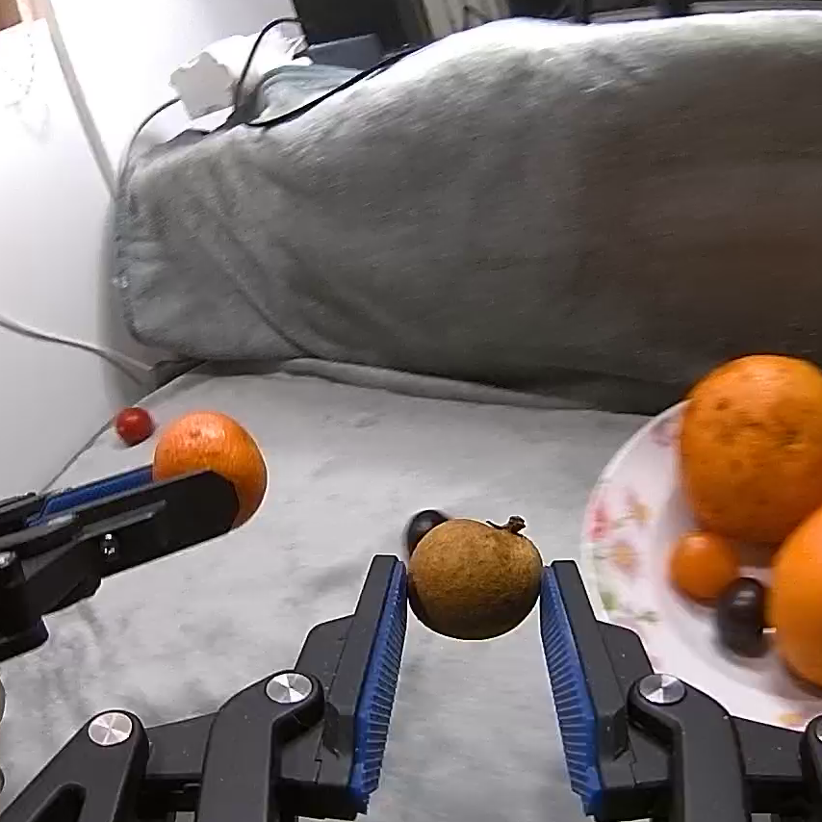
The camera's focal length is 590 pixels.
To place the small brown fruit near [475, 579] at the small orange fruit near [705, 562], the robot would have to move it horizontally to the right in the image.
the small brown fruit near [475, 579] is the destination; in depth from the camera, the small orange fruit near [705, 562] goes closer
